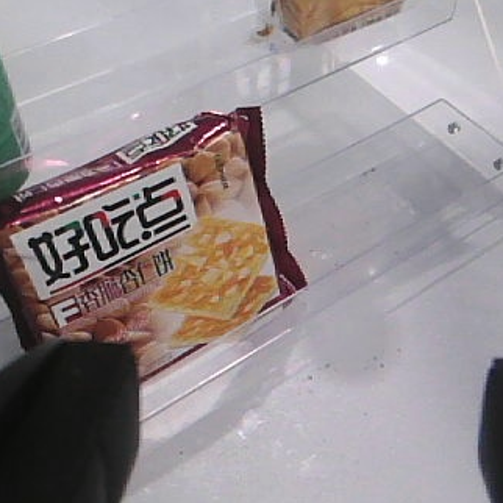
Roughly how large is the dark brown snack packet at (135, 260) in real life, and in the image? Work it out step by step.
True size ≈ 13.5 cm
Opposite edges: (13, 314), (273, 200)
Size in pixels = √((273 - 13)² + (314 - 200)²) = 284 px
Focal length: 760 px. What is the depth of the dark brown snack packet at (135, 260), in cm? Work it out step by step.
Depth = focal length · true size / size in pixels = 760 · 13.5 / 284 = 36.1 cm
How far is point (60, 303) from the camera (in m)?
0.34
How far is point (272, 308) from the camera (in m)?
0.41
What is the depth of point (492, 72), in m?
0.61
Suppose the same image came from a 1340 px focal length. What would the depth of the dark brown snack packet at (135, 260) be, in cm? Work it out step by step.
Depth = focal length · true size / size in pixels = 1340 · 13.5 / 284 = 63.7 cm
